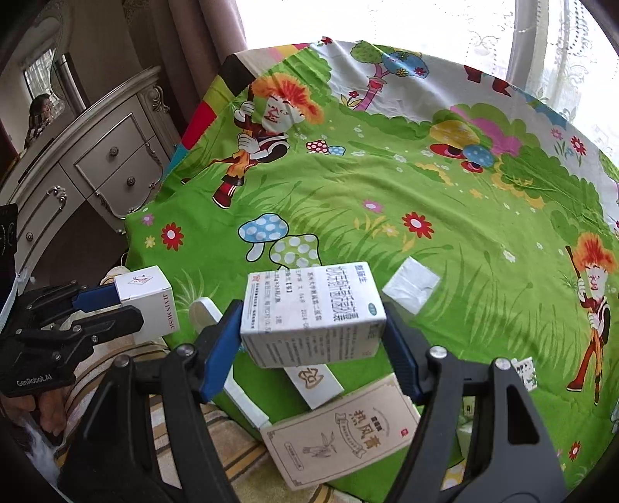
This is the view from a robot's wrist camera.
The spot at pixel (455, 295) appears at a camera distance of 199 mm.
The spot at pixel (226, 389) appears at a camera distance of 146 mm.
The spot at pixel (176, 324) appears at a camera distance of 146 mm.
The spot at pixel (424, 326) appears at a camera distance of 188 mm.
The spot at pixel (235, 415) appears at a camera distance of 156 mm.
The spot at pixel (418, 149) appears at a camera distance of 336 mm.
